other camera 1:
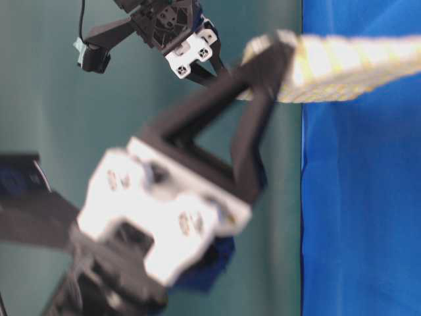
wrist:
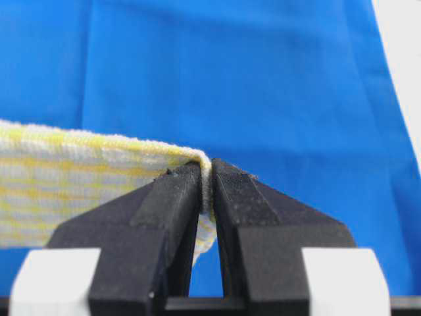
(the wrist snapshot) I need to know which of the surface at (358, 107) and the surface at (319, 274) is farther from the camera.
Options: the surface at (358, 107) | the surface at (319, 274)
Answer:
the surface at (358, 107)
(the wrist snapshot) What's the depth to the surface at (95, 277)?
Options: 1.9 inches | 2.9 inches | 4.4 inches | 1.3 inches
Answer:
2.9 inches
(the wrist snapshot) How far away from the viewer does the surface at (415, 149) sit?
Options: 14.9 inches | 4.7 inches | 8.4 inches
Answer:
14.9 inches
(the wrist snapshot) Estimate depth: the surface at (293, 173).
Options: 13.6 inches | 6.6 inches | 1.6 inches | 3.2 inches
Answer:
13.6 inches
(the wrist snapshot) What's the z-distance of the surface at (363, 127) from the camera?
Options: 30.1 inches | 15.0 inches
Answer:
15.0 inches
